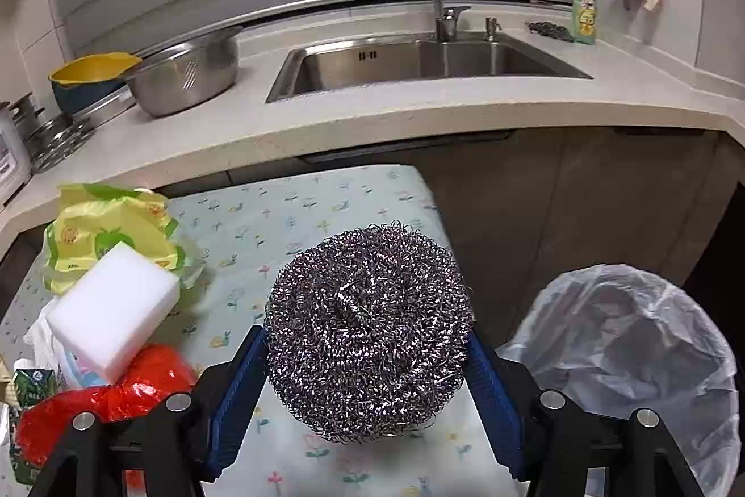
Which is at less depth: the sink or the steel bowl?
=> steel bowl
Which is at less depth: the yellow-green bag at [108, 224] or the counter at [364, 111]?
=> yellow-green bag
Which is at less depth: the white sponge block or the steel wool scrubber?
=> steel wool scrubber
Depth of the red plastic bag at [103, 401] from the viewer? Use mm. Digits only.
=> 170
Teleop here, how wide is the steel wool scrubber so I can set the jaws? Use mm. Digits only.
=> 67
